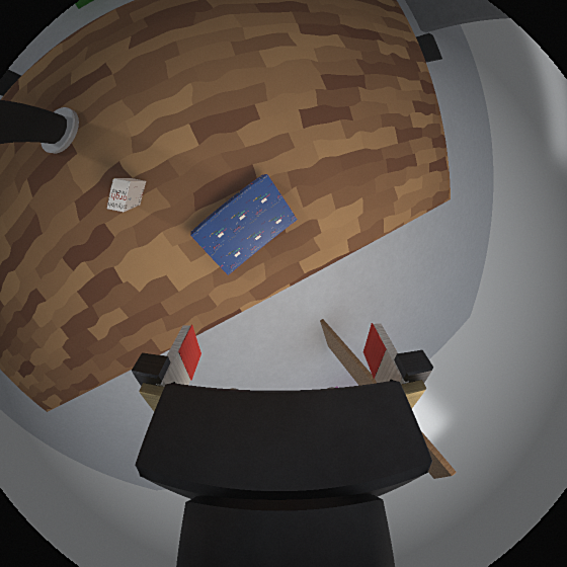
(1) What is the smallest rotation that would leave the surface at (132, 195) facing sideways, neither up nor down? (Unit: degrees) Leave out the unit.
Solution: 0
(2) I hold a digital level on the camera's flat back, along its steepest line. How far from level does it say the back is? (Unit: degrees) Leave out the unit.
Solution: 34
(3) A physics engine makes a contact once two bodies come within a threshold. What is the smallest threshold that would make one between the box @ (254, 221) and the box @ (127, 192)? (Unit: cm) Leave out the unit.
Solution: 11.4
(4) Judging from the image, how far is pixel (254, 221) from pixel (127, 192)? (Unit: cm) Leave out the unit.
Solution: 22.6
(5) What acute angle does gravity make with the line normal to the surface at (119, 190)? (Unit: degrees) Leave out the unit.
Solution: 0
